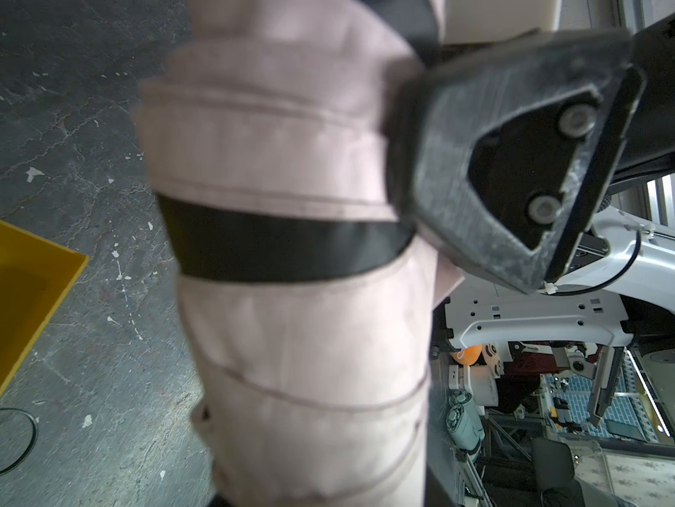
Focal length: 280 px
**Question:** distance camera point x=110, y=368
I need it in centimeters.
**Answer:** 21.5 centimeters

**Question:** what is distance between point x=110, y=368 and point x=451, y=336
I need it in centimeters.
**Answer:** 38.3 centimeters

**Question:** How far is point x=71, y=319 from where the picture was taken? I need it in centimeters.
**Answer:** 20.2 centimeters

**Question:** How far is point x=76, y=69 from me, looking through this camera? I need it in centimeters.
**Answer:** 22.9 centimeters

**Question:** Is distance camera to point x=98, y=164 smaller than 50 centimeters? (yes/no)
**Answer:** yes

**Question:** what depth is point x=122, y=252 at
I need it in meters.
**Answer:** 0.234 meters

